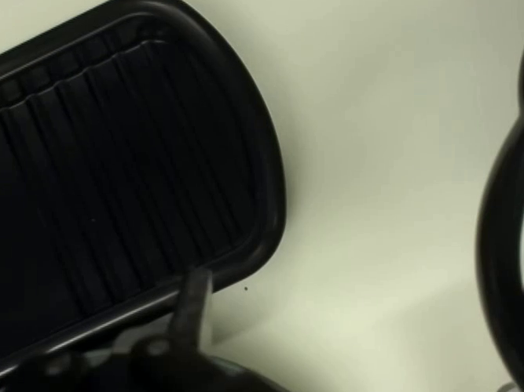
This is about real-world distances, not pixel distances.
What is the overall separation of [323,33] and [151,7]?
0.090 meters

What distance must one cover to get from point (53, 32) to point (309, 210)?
159 mm

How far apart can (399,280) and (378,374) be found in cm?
4.9

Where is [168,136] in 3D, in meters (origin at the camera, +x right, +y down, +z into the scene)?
(-0.050, -0.032, 0.309)

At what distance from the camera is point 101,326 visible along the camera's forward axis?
27.5 centimetres

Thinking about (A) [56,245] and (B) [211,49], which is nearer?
(B) [211,49]

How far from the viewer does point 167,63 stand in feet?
1.022

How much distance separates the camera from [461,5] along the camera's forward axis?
1.007 ft

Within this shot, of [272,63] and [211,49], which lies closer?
[211,49]

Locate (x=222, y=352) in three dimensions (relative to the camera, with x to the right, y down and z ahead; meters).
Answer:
(-0.021, 0.082, 0.300)

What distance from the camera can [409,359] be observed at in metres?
0.292

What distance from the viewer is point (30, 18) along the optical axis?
0.326 m

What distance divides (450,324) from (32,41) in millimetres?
257

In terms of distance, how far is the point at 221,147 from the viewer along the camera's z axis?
11.96 inches

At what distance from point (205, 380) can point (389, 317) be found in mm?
213

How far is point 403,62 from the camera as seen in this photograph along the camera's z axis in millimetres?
307

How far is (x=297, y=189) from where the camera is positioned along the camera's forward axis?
0.305 m

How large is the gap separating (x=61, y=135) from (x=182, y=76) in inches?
2.93

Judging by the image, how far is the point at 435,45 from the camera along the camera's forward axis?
306 mm

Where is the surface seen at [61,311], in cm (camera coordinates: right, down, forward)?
(-10.8, 6.2, 30.5)
